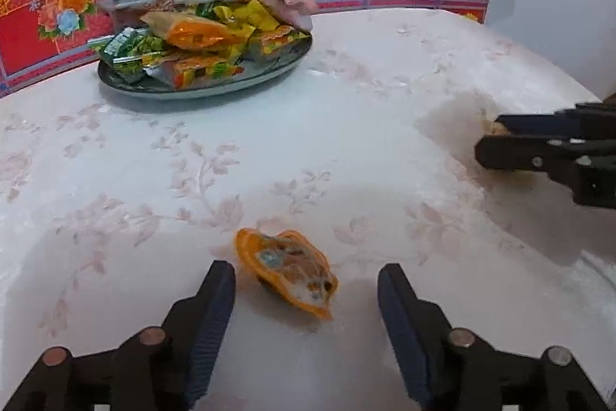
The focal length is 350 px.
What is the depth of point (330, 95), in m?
0.232
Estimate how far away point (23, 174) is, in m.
0.164
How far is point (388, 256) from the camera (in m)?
0.140
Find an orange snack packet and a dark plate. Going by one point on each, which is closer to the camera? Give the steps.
Orange snack packet: at (287, 272), depth ≈ 11.0 cm
Dark plate: at (205, 83), depth ≈ 21.0 cm
Compare the depths: 11.0 < 21.0
Closer to the camera: orange snack packet
